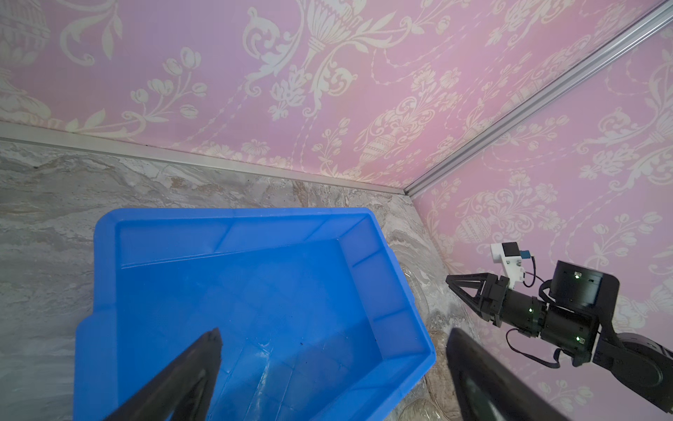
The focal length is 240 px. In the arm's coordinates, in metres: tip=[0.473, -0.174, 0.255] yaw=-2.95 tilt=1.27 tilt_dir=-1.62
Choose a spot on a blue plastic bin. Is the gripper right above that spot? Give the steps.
Blue plastic bin: at (293, 278)
Spot straight below the gripper: (188, 395)
Gap right in the picture ≈ 0.100 m
Gap up in the picture ≈ 0.142 m
Picture right, in the arm's axes = (cos(yaw), sin(yaw)) = (cos(-2.95), sin(-2.95)) = (-0.982, -0.190)
Picture up, in the arm's axes = (-sin(yaw), cos(yaw)) = (0.190, -0.982)
Move = gap right × picture right + gap up × picture up = 0.100 × (-0.982, -0.190) + 0.142 × (0.190, -0.982) = (-0.071, -0.158) m
Goal = tip + move = (0.473, -0.174) + (-0.071, -0.158) = (0.402, -0.332) m
Length of the move = √((-0.071)² + (-0.158)²) = 0.173 m
Lined up (within 0.02 m)? 0.173 ≥ 0.02, so no
